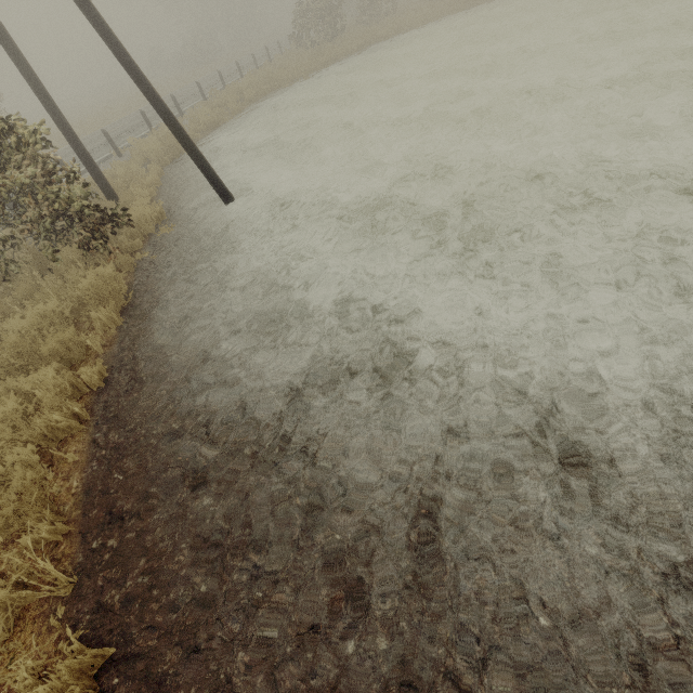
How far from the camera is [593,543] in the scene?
2428mm

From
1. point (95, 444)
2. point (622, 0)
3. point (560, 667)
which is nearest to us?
point (560, 667)

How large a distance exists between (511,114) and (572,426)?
8.99m

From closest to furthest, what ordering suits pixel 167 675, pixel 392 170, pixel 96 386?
pixel 167 675, pixel 96 386, pixel 392 170

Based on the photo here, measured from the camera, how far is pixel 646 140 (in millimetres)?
6352

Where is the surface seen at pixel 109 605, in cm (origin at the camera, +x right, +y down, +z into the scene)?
(-191, 209, 279)

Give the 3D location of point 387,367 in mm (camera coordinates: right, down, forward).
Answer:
(460, 239, 3928)

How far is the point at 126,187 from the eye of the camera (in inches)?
412

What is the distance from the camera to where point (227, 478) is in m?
3.37

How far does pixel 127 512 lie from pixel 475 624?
3150 millimetres

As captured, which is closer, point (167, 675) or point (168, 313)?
point (167, 675)

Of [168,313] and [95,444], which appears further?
[168,313]

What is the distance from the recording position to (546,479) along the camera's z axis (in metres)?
2.77

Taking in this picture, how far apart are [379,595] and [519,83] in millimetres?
13311

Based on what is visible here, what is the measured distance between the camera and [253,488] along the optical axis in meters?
3.24

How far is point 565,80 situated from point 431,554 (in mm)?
12557

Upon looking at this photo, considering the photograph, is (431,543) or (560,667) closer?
(560,667)

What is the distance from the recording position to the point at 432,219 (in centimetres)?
603

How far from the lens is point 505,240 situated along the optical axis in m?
5.16

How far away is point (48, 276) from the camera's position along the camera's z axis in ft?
23.4

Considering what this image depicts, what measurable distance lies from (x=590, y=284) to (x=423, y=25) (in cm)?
2732

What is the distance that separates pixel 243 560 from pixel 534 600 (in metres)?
2.15

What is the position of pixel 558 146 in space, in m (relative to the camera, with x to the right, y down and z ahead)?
(4.25, -4.01, 6.95)
